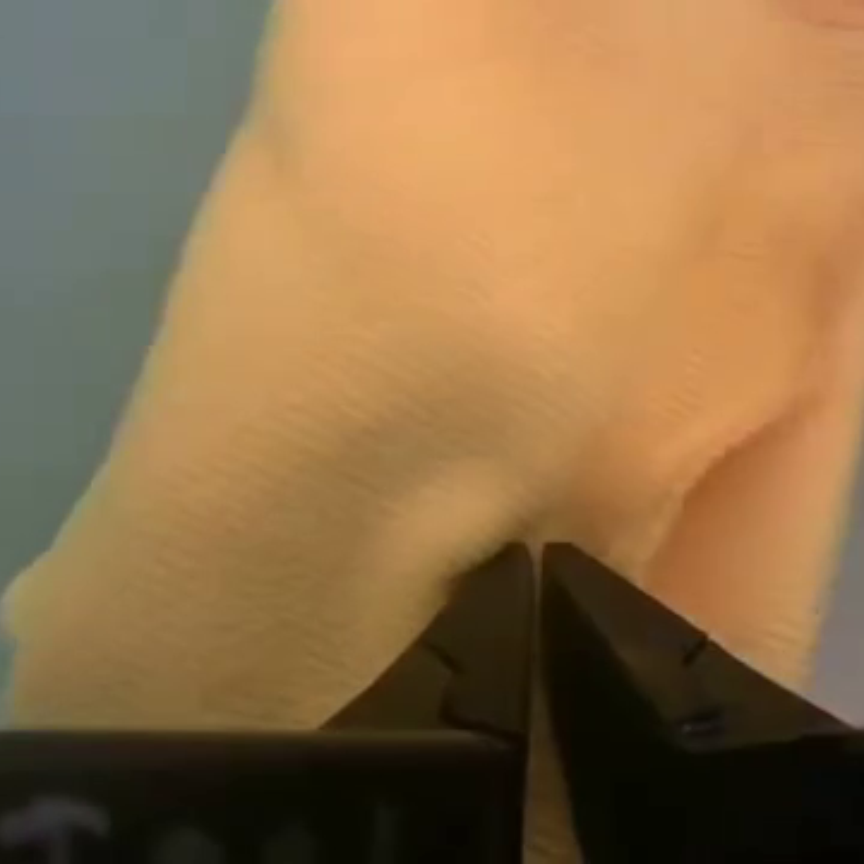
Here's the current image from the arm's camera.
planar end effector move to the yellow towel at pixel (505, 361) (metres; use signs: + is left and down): [0.004, -0.025]
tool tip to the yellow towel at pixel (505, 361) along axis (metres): 0.018
